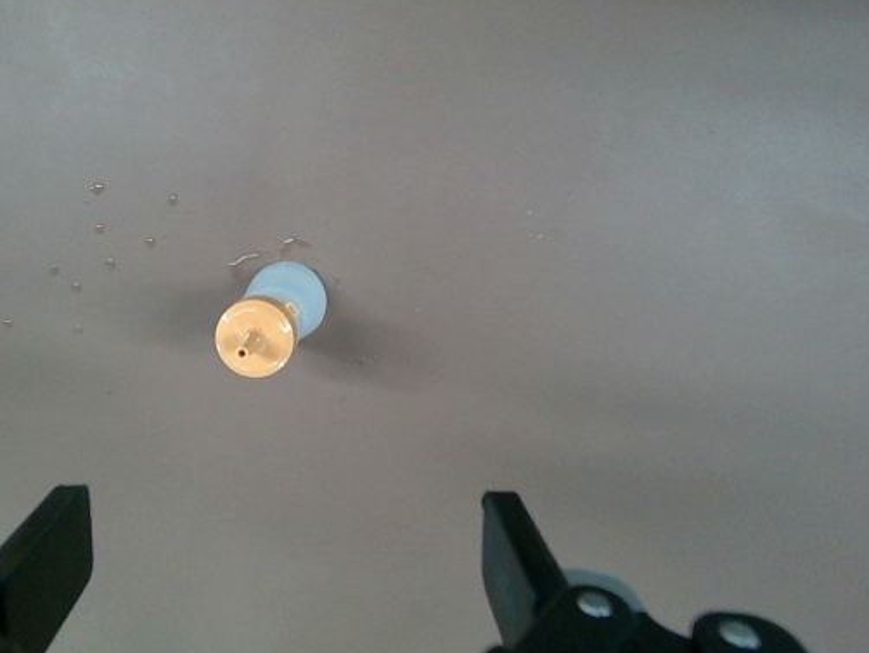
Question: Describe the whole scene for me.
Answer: A small light blue bottle with a yellow-orange cap stands on a plain grey surface, left of centre. Drops of clear liquid are scattered to its left, with a few small wet patches right beside it. Two black gripper fingers show at the bottom edge, the right one with metal screws.

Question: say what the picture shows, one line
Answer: A wrist camera view of a little blue bottle with a yellow-orange cap on a grey surface with some liquid drops, and black gripper fingers at the bottom.

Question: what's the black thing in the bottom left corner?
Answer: A gripper finger

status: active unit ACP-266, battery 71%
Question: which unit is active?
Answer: The active unit is ACP-266.

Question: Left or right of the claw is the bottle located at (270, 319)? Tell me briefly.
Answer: Left, that's it.

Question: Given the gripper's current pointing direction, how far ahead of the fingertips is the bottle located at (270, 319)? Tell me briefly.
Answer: 281 millimetres forward.

